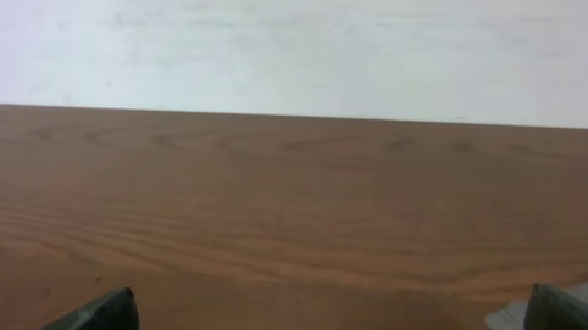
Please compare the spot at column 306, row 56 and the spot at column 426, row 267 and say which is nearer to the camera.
spot at column 426, row 267
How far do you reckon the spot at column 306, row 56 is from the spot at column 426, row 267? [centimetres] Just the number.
35.8
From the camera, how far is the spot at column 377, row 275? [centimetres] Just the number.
32.2
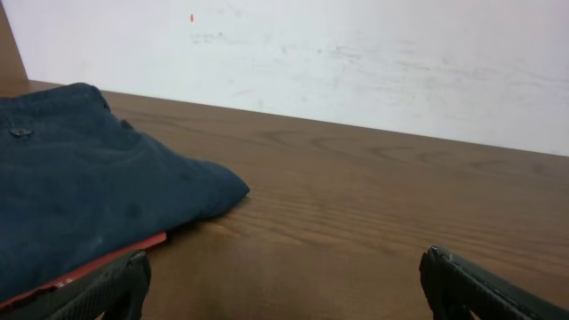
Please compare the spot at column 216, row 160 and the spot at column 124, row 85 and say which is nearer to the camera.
spot at column 216, row 160
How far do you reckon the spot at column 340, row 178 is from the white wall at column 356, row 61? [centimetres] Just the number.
24.4
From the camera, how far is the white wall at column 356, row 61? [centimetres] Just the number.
54.5
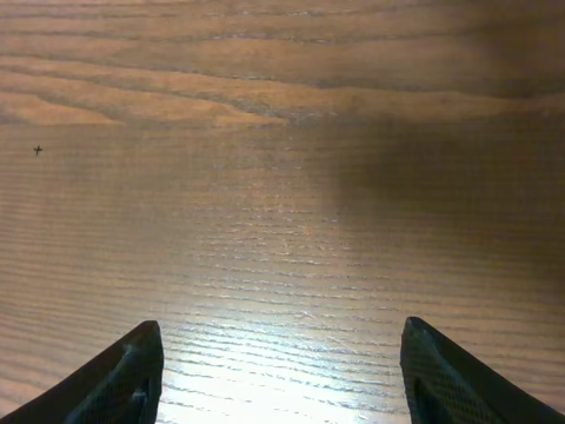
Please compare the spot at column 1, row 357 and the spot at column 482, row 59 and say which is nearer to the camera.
spot at column 482, row 59
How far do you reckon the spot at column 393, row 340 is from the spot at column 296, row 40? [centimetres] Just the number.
16.8
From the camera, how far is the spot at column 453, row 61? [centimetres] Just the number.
19.6
